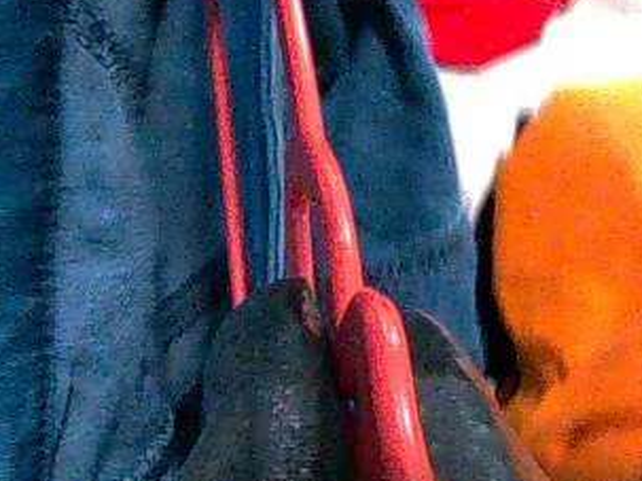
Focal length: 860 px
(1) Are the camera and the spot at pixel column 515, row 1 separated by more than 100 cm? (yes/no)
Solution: No.
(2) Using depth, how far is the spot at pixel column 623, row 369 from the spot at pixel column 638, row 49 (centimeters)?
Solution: Roughly 34.2 cm.
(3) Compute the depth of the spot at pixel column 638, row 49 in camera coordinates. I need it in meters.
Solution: Approximately 0.555 m.
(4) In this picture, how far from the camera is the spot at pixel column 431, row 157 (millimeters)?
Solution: Depth: 195 mm.
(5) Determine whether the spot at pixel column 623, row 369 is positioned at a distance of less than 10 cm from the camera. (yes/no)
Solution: No.
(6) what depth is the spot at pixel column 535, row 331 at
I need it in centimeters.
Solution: Somewhere near 31.1 cm.
